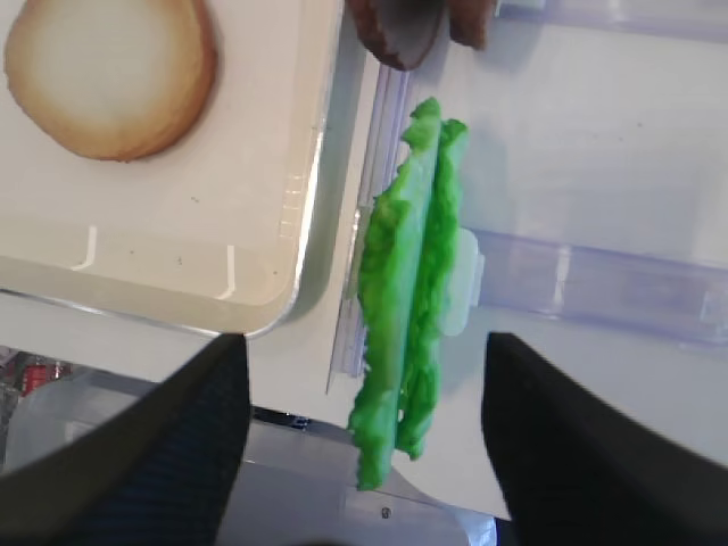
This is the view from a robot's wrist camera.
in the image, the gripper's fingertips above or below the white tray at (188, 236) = below
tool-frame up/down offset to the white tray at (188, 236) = down 23 mm
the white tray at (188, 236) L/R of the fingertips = left
